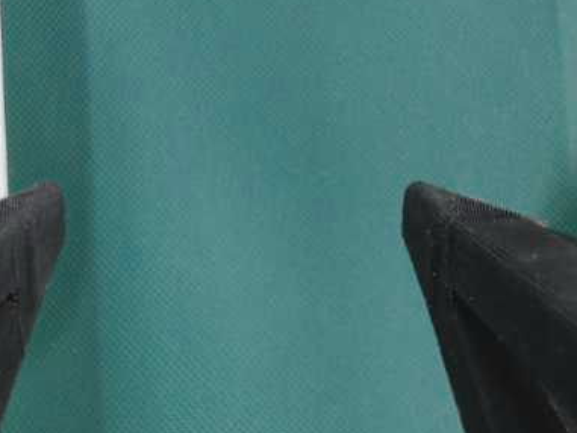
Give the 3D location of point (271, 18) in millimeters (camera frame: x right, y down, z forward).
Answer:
(-4, -50, 240)

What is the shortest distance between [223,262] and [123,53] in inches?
2.28

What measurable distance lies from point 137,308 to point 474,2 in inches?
4.47

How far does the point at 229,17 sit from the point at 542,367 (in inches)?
5.93

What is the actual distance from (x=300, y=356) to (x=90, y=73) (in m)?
0.087

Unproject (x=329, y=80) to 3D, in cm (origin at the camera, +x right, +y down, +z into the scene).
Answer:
(1.0, -3.4, 24.1)

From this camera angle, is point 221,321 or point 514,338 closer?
point 514,338

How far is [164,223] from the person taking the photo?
9.32 inches

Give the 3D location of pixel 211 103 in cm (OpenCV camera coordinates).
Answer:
(-1.9, -2.8, 23.9)

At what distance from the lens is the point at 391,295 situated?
0.240 metres

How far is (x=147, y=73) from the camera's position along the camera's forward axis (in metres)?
0.238

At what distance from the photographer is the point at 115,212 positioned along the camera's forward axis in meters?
0.236

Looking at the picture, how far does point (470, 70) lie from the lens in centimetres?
24.3

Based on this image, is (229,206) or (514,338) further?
(229,206)

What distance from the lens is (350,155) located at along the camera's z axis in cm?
24.1

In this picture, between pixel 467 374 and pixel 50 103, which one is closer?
pixel 467 374

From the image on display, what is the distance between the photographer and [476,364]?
0.455ft

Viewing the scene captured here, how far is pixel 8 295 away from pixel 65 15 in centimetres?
11.6

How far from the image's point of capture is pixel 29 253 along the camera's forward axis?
0.479ft

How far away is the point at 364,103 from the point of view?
241 mm

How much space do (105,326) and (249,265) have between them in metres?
0.038
